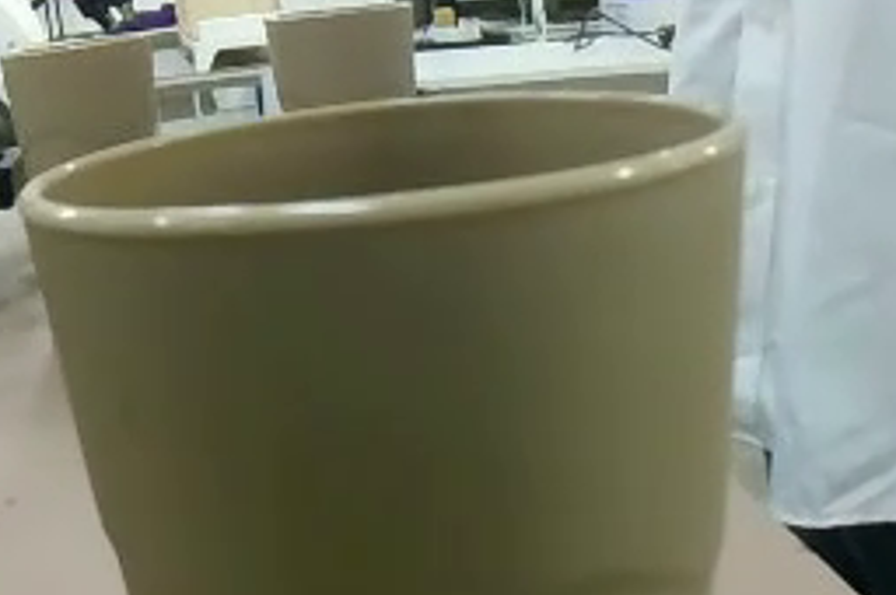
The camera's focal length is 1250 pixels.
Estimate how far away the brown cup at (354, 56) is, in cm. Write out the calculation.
Physical size: about 7.7 cm
Edges: (274, 65), (410, 50)
Apparent size = sqrt((410 - 274)^2 + (65 - 50)^2) = 137 px
Depth = focal length * physical size / apparent size = 1250 * 7.7 / 137 = 70.3 cm
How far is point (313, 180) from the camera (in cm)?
19.0
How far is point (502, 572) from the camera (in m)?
0.129
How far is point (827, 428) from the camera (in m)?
0.604
